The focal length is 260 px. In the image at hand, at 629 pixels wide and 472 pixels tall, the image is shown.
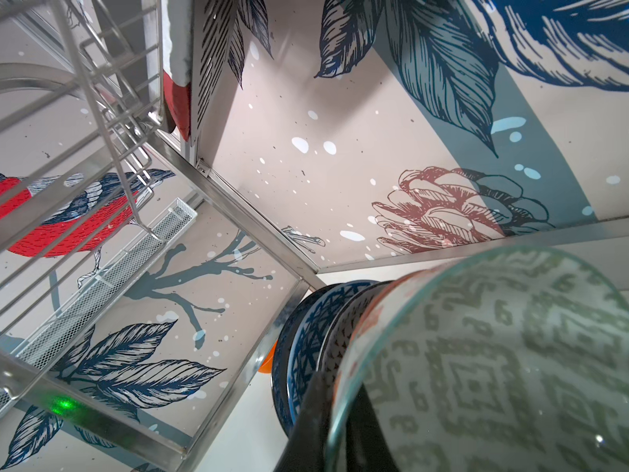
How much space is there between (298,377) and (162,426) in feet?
2.098

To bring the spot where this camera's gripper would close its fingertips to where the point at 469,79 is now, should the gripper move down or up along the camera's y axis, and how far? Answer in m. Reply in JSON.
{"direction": "up", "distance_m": 0.184}

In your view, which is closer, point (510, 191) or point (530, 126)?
point (530, 126)

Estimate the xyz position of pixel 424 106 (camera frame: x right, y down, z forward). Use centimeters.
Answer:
(11.9, -13.1, 27.4)

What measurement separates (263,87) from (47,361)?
610 mm

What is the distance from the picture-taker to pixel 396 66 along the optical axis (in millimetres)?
263

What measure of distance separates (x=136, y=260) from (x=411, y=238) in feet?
1.903

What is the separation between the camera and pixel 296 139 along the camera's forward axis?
1.440 ft

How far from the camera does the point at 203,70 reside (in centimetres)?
23.0

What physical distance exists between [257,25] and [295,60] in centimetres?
5.9

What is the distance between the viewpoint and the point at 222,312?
0.700m

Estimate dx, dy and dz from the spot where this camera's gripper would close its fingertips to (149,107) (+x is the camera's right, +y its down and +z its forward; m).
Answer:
(-0.139, -0.146, 0.129)

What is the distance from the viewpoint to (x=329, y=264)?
724 millimetres

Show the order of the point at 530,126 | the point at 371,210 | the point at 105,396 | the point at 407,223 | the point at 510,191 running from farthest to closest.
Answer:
the point at 105,396 → the point at 371,210 → the point at 407,223 → the point at 510,191 → the point at 530,126

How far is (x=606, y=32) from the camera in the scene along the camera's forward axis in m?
0.161

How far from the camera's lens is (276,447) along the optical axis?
1.252 feet

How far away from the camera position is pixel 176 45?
17.6cm

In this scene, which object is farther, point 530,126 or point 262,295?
point 262,295

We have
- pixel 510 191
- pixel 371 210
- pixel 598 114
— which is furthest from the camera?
pixel 371 210

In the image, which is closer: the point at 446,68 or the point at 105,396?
the point at 446,68

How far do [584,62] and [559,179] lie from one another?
0.320 ft

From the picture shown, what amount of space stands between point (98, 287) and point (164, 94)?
0.524 m

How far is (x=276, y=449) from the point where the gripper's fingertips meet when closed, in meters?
0.369

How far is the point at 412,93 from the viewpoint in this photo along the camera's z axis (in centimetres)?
27.3

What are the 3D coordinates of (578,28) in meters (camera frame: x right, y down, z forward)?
(0.185, -0.137, 0.169)

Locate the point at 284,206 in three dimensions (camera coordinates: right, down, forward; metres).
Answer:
(-0.067, -0.065, 0.635)

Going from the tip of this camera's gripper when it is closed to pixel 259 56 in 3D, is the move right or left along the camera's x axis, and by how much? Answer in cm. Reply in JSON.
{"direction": "left", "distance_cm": 8.0}
